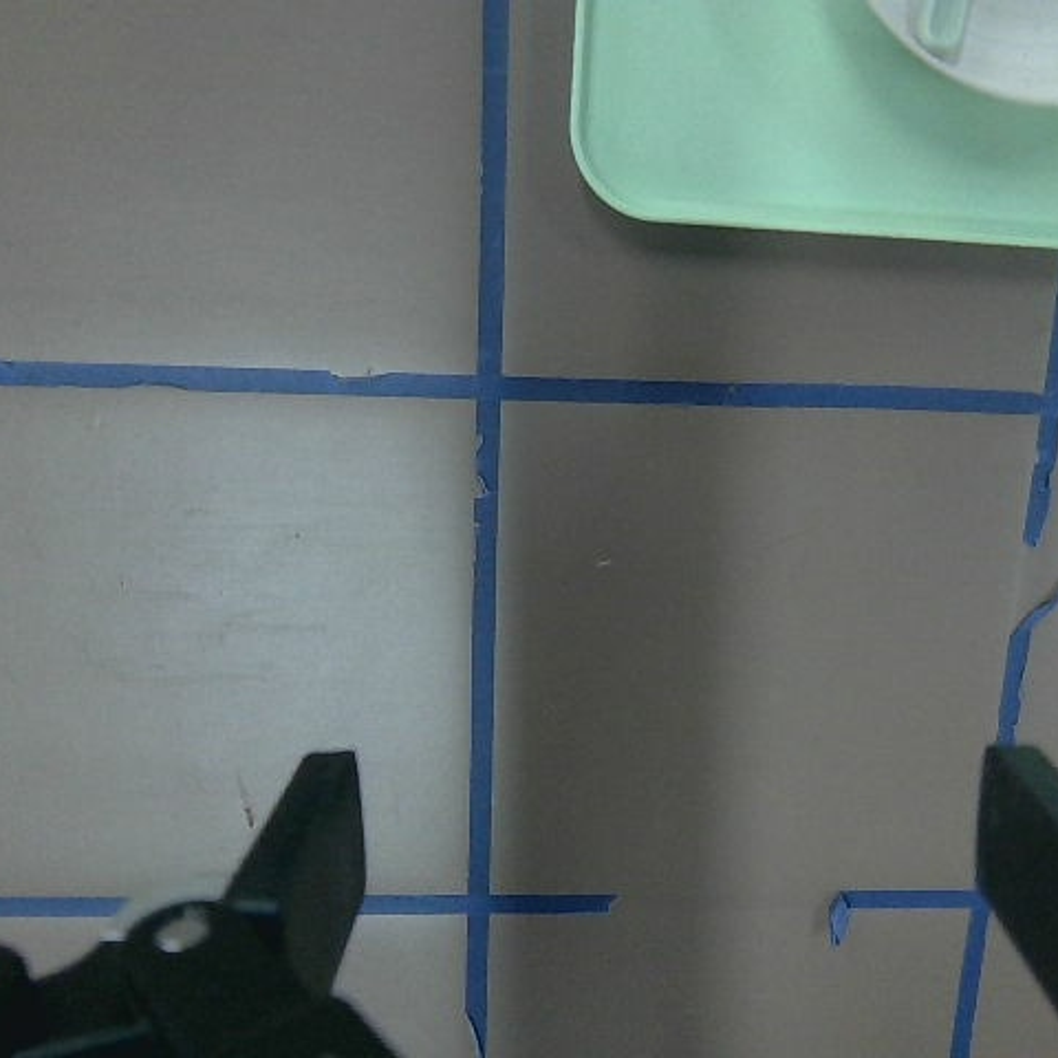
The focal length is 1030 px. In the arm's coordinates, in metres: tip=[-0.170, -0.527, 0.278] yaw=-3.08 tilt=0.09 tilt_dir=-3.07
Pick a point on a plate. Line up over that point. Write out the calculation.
Plate: pixel (1052, 54)
Spot straight below the gripper: (577, 484)
Offset right in the picture ≈ 0.185 m
Offset up in the picture ≈ 0.165 m
Picture right, in the arm's axes = (cos(yaw), sin(yaw)) = (cos(-3.08), sin(-3.08)) = (-0.998, -0.062)
Picture up, in the arm's axes = (-sin(yaw), cos(yaw)) = (0.062, -0.998)
Move = offset right · picture right + offset up · picture up = 0.185 · (-0.998, -0.062) + 0.165 · (0.062, -0.998) = (-0.174, -0.176) m
Goal = tip + move = (-0.170, -0.527) + (-0.174, -0.176) = (-0.344, -0.703) m
Distance to move = √((-0.174)² + (-0.176)²) = 0.247 m
Lined up to begin with (within 0.02 m)? 0.247 ≥ 0.02, so no
